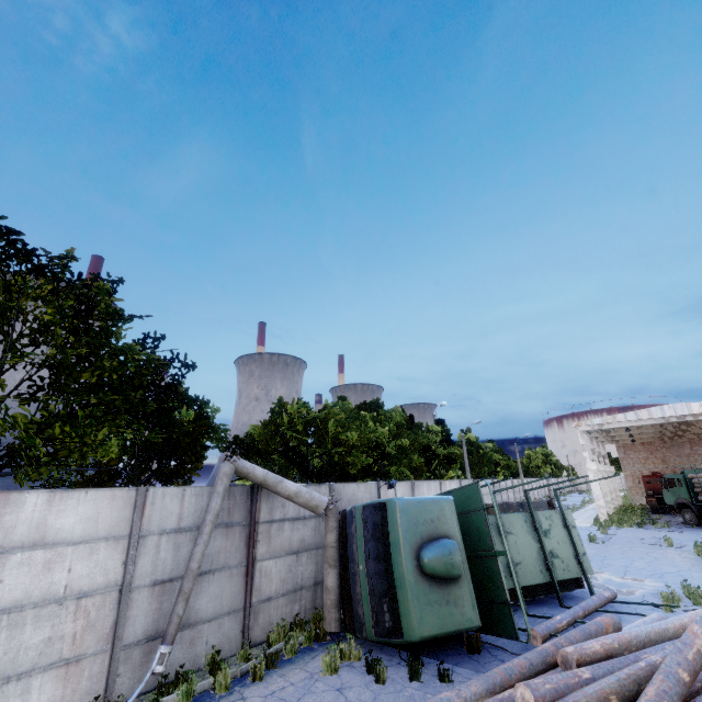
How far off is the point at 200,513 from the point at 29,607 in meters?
3.11

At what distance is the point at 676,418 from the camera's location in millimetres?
27875

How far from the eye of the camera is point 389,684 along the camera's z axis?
6852mm

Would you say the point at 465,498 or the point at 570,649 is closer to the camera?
the point at 570,649

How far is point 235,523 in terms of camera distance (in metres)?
9.03

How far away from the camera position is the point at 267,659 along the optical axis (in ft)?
25.1

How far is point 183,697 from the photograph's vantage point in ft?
21.2

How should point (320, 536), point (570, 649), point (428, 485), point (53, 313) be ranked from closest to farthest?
point (570, 649), point (53, 313), point (320, 536), point (428, 485)

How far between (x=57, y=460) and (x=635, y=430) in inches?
1739

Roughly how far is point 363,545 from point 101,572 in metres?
5.58

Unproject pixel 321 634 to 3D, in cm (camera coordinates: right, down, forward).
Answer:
(-72, 705, 873)

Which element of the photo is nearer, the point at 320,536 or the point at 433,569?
the point at 433,569

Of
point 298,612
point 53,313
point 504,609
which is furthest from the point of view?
point 298,612

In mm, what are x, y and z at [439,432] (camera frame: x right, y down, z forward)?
(6254, 5788, 24859)

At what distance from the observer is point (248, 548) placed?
9141 mm

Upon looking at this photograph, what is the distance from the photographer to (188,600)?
24.1 feet

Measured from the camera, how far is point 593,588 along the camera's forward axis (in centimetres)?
1238

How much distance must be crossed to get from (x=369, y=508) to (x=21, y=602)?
6878 millimetres

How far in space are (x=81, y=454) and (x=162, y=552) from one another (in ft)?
12.7

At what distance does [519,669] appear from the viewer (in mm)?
5578

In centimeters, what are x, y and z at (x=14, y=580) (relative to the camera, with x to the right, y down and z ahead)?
(-562, 384, 587)

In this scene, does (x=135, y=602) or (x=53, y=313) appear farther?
(x=53, y=313)

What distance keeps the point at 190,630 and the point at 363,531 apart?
4313mm
